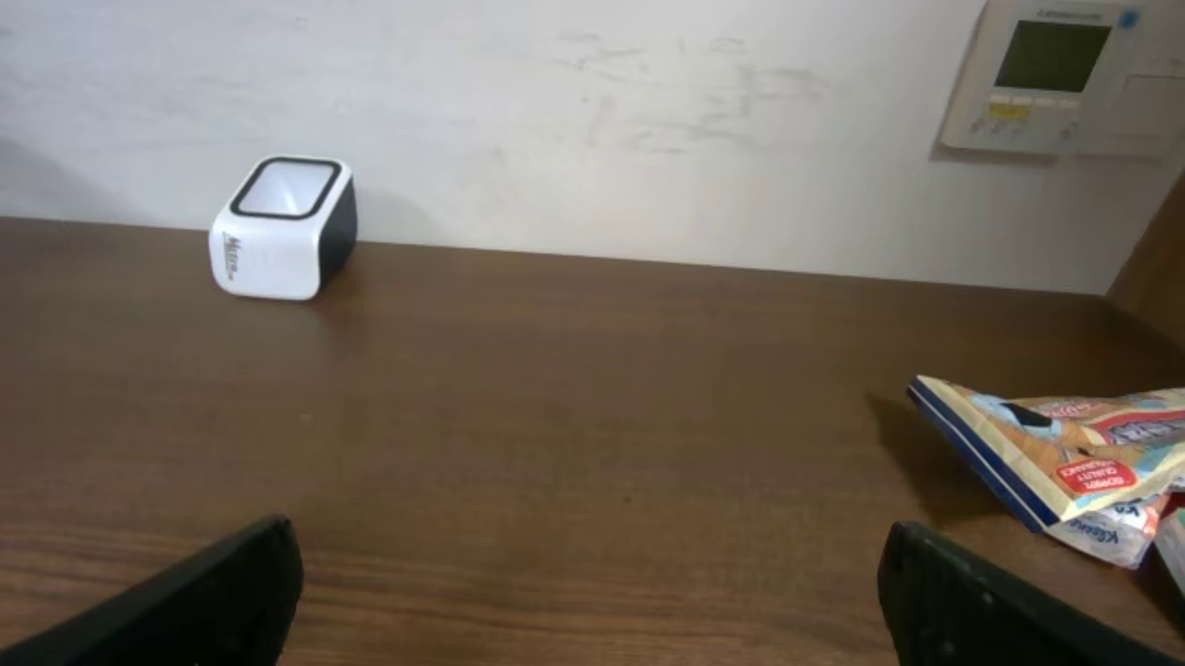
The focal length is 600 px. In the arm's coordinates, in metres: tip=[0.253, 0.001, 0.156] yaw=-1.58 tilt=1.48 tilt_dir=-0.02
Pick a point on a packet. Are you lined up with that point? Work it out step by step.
Packet: pixel (1071, 456)
Where the gripper would land, going straight down: below the image
Gap right in the image ≈ 0.235 m
Gap up in the image ≈ 0.151 m
Image right, in the arm's axes = (cos(yaw), sin(yaw)) = (cos(-1.58), sin(-1.58)) = (-0.009, -1.000)
Image up, in the arm's axes = (-sin(yaw), cos(yaw)) = (1.000, -0.009)
Move = gap right * image right + gap up * image up = 0.235 * (-0.009, -1.000) + 0.151 * (1.000, -0.009) = (0.149, -0.236) m
New position = tip + move = (0.253, 0.001) + (0.149, -0.236) = (0.402, -0.235) m
Distance to move = sqrt(0.149^2 + (-0.236)^2) = 0.279 m
Lined up (within 0.02 m)? 0.279 >= 0.02, so no
